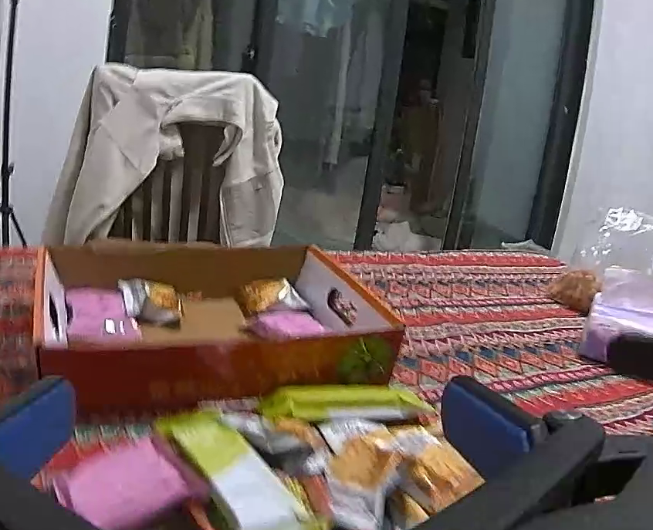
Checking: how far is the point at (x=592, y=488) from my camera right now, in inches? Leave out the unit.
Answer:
3.4
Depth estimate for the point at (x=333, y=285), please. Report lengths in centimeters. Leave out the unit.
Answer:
65.5
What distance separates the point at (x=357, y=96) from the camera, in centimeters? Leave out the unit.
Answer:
265.5
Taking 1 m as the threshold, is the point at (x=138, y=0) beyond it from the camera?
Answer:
yep
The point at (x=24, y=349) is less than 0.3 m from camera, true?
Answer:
nope
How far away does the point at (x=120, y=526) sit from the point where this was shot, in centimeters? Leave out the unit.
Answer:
31.2
